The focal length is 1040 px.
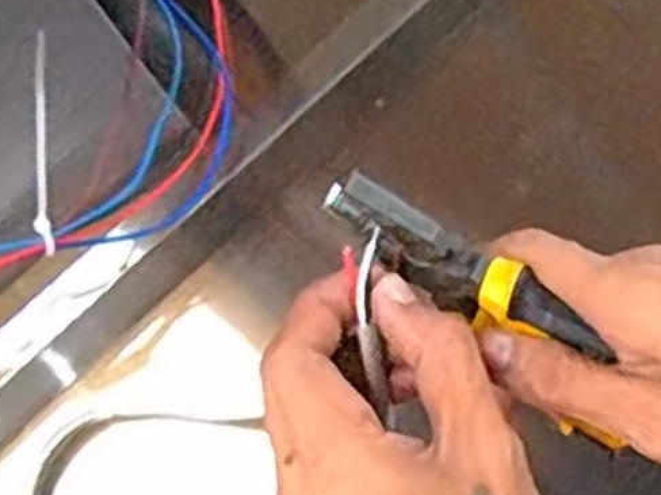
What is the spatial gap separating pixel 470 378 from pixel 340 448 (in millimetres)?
53

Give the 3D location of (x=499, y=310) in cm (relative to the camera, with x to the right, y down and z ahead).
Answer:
(5.7, 2.2, 35.1)

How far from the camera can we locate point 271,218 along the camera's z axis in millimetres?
535

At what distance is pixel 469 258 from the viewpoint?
35.2 cm

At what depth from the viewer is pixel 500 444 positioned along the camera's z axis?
316mm

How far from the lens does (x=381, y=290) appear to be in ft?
1.124

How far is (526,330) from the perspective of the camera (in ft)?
1.148

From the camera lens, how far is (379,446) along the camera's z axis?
297 mm

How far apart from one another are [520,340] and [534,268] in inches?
0.99

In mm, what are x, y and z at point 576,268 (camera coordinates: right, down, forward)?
(83, 7, 344)

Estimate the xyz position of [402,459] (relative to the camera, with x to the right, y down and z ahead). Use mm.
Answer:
(21, 61, 298)

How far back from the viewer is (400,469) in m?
0.295

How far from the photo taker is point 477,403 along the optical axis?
31.9cm

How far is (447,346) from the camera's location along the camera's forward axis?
328 millimetres

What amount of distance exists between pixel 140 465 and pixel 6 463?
5.7cm

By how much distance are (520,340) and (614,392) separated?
1.47 inches
